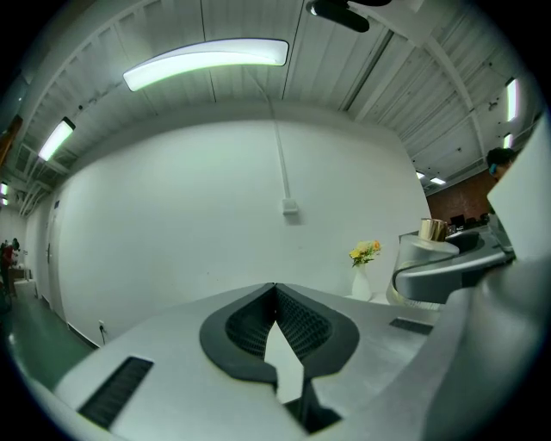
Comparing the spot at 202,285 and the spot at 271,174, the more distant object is the spot at 271,174.
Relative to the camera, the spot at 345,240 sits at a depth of 81.6 centimetres.
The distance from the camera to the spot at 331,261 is 77.3 centimetres.
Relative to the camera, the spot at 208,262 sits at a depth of 68.8 centimetres.
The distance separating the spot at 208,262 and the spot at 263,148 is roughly 86.0 centimetres.
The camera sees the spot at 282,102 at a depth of 106.1 centimetres.
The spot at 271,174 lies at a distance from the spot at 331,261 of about 69.6 centimetres.
